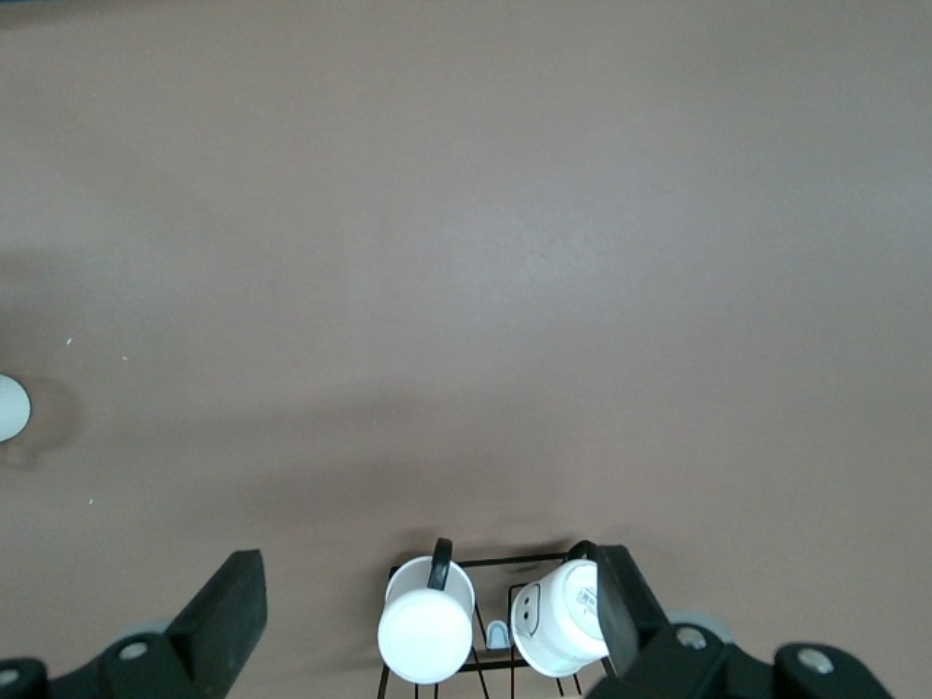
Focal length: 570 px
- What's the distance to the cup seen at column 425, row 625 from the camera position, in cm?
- roughly 49.8cm
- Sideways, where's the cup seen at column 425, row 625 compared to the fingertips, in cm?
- 2.5cm to the left
